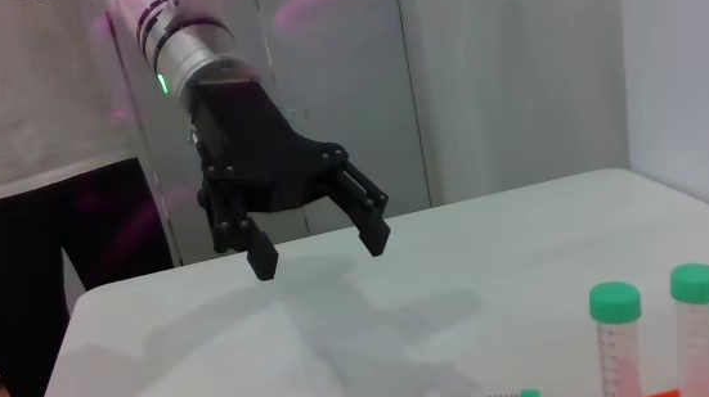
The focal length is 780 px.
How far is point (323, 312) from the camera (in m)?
0.64
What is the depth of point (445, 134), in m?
1.63
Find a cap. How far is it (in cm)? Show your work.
Pixel: (614, 301)
Edge pixels: (615, 283), (615, 324)
Size in the image = 324 - 283 = 41 px
Actual size ≈ 1.9 cm
Distance from the camera = focal length * actual size / size in the image = 780 * 1.9 / 41 = 36.1 cm
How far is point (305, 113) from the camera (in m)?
1.86
